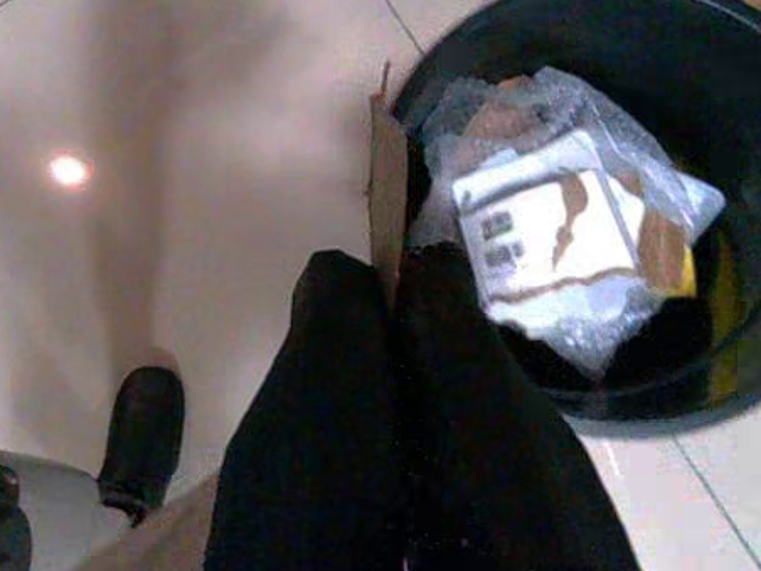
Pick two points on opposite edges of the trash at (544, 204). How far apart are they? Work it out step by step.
Actual size ≈ 19.1 cm
Endpoints: (434, 111), (660, 302)
Apparent size = √((660 - 434)² + (302 - 111)²) = 296 px
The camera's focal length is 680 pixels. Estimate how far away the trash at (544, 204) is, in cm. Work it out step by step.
Distance from the camera = focal length · actual size / apparent size = 680 · 19.1 / 296 = 43.9 cm
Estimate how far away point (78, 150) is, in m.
0.686
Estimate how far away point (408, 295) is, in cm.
8.3
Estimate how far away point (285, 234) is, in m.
0.649
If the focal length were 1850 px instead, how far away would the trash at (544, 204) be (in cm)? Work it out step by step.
Distance from the camera = focal length · actual size / apparent size = 1850 · 19.1 / 296 = 119.4 cm
